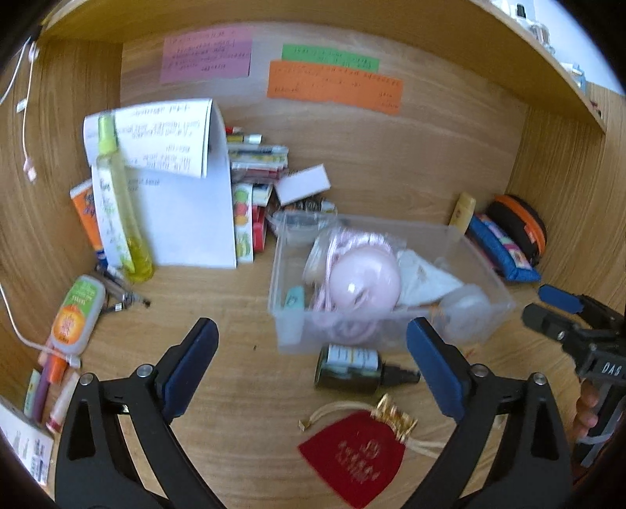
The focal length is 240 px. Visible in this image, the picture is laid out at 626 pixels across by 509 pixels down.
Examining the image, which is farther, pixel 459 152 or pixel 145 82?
pixel 459 152

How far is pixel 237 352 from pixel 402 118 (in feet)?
1.324

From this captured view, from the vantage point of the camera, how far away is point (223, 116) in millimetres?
304

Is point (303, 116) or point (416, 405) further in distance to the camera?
point (303, 116)

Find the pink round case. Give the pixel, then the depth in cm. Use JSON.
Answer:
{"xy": [364, 280], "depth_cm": 17.9}

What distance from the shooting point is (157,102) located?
26.5cm

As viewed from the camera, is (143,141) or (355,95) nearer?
(143,141)

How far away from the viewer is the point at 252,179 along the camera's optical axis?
0.894 ft

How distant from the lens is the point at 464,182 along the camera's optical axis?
40.4cm

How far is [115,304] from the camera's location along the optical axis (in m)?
0.219

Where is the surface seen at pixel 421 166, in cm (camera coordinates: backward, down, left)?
(-38.4, -15.7, -19.6)

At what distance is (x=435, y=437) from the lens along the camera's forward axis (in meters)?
0.149

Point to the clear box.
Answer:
(485, 270)

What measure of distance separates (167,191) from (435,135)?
42.5 cm

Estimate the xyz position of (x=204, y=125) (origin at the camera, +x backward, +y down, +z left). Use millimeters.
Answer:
(-165, -107, 91)

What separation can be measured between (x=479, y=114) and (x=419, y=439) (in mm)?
511

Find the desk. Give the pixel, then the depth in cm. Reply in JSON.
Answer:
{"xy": [242, 384], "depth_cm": 18.7}

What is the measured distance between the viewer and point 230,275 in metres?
0.302

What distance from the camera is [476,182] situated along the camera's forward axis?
1.319ft

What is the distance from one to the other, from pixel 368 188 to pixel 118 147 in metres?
0.381
